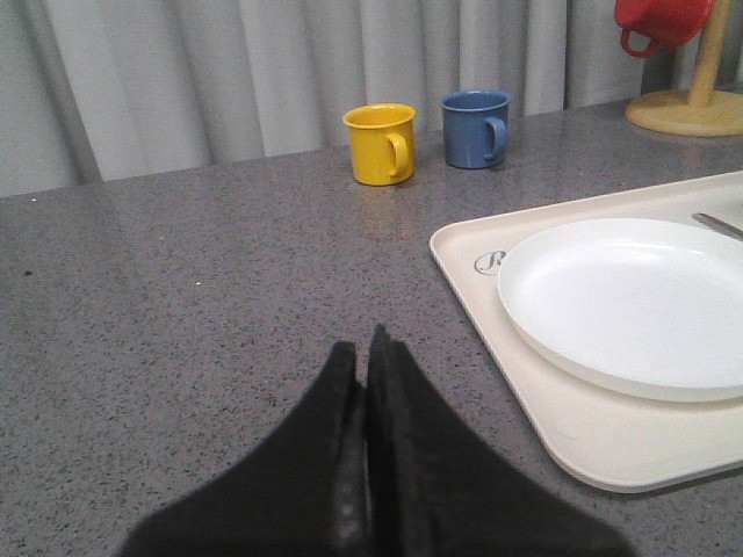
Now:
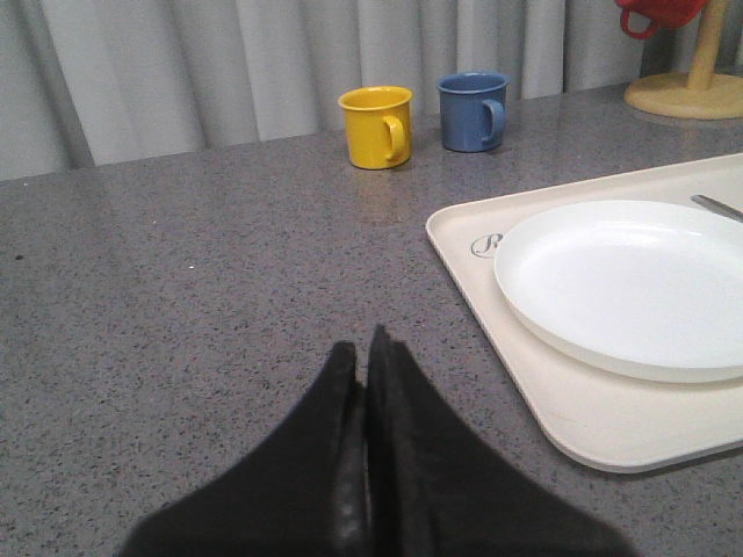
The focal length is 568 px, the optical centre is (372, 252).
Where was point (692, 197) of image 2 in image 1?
[694, 216]
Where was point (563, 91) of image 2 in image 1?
[565, 108]
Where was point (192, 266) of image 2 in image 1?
[198, 282]
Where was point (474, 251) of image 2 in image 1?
[477, 268]
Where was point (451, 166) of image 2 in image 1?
[454, 183]
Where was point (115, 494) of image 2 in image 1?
[124, 512]
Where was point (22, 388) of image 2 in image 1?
[32, 404]
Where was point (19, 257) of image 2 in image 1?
[27, 272]
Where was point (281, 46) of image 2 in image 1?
[287, 64]
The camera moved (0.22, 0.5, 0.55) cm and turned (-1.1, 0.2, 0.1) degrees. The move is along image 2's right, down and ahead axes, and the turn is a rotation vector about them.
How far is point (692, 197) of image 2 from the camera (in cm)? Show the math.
In image 1: (694, 216)
Lens distortion: small
Corrected for the turn = (694, 216) rotated by (1.1, -0.2, -0.1) degrees = (692, 205)
Disparity in y = 205 - 197 = 8 px, too small to triangulate
Estimated depth ≈ 48.0 cm
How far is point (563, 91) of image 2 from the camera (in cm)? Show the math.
In image 1: (565, 108)
Lens distortion: small
Corrected for the turn = (565, 108) rotated by (1.1, -0.2, -0.1) degrees = (564, 96)
Disparity in y = 96 - 91 = 5 px, too small to triangulate
Estimated depth ≈ 77.7 cm
